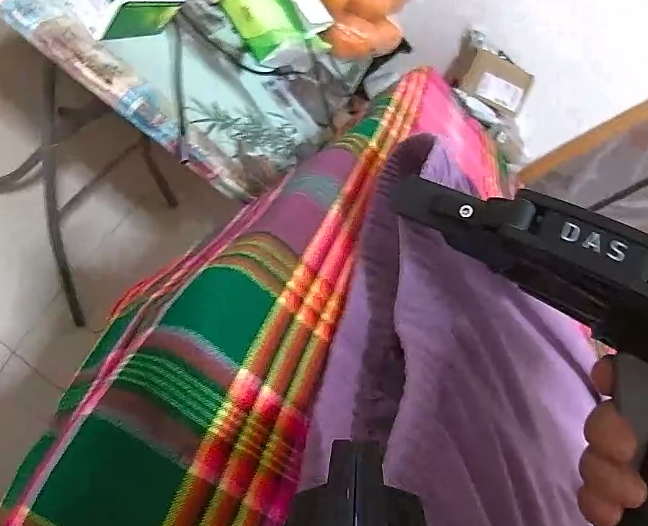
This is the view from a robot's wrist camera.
In terms of distance to the camera, between the purple garment at [479, 388] and the surface at [623, 463] the larger belongs to the purple garment at [479, 388].
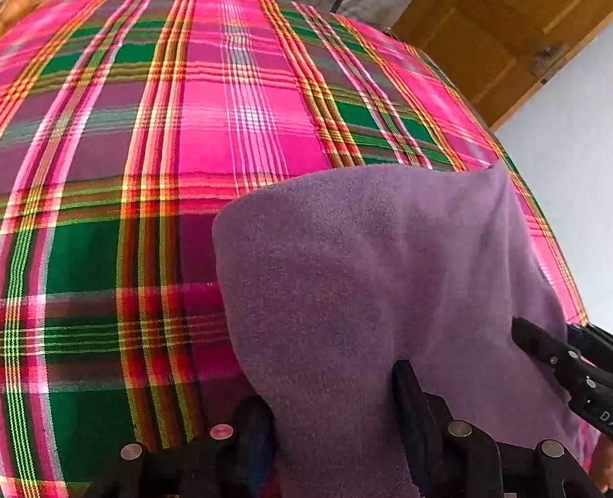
In terms of distance to the camera, between the surface at [480, 450] and the purple fleece garment at [371, 286] the larger belongs to the purple fleece garment at [371, 286].
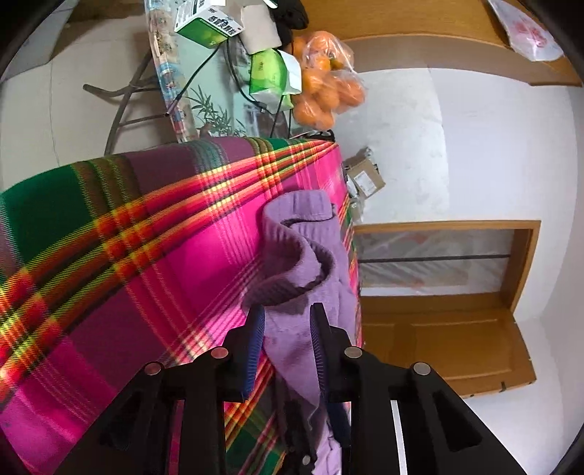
In terms of distance to the camera, between the surface at [371, 183] and the plaid cloth at [153, 256] the larger belongs to the surface at [371, 183].
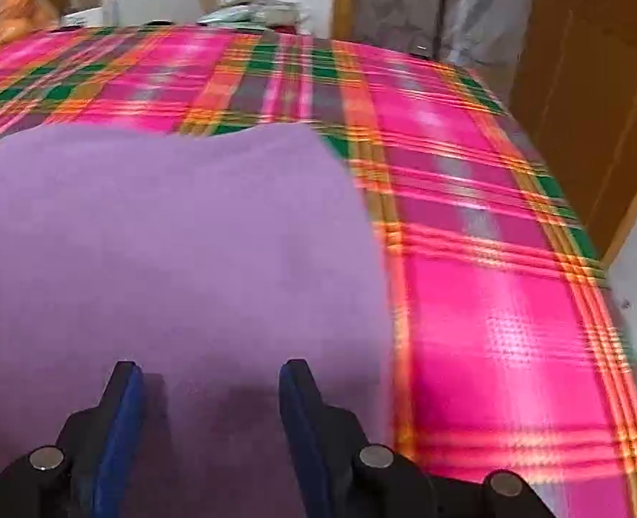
In terms of distance to the camera, between the plaid cloth at [508, 298] and the surface at [410, 339] the larger belongs to the plaid cloth at [508, 298].
